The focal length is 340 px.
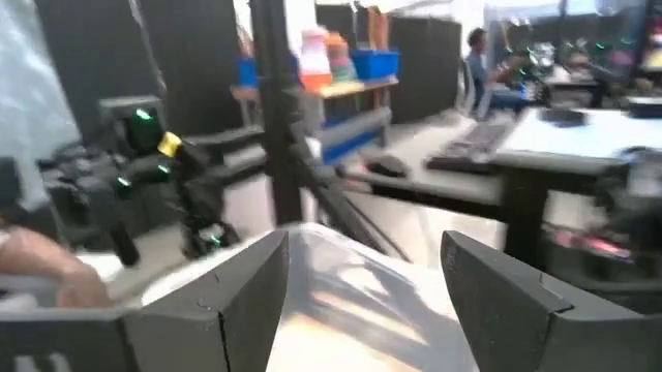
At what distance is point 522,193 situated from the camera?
0.581 meters

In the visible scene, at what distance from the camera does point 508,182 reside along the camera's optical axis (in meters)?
0.589

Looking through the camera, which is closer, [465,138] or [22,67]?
[465,138]

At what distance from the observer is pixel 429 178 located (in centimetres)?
66.7

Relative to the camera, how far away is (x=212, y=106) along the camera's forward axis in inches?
82.46

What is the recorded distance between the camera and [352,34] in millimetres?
2762

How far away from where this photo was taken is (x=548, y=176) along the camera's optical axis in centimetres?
54.4

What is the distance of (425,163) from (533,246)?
269 millimetres

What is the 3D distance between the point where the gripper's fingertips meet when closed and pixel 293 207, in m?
0.256

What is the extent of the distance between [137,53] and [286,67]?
181.5 cm

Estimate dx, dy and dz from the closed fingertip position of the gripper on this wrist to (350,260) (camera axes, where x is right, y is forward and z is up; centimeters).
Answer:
(0.4, 23.3, -5.7)

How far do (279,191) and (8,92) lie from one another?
1.729 meters

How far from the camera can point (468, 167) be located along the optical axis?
2.199ft

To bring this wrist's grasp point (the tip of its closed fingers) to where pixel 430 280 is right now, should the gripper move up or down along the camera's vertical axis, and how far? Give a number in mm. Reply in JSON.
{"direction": "down", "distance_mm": 59}

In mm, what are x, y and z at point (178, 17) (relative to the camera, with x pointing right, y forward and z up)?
(-880, 1855, 946)

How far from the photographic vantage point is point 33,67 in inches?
56.96

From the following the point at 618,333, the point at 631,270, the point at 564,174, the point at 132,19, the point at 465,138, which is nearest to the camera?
the point at 618,333

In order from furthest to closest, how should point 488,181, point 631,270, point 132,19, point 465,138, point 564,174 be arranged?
point 132,19 > point 465,138 > point 488,181 > point 564,174 > point 631,270

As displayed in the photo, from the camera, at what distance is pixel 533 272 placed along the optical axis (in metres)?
0.075

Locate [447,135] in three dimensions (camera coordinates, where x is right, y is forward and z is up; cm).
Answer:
(32.5, 98.3, 14.9)

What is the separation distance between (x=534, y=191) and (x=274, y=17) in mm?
499

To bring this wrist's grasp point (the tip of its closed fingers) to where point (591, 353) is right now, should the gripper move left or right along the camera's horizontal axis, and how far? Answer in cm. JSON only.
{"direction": "right", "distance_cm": 3.0}

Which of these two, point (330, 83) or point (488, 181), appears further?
point (330, 83)

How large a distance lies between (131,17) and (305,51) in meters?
0.892

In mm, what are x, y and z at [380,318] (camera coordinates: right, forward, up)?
(43, 326, -129)

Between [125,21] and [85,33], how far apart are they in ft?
0.649
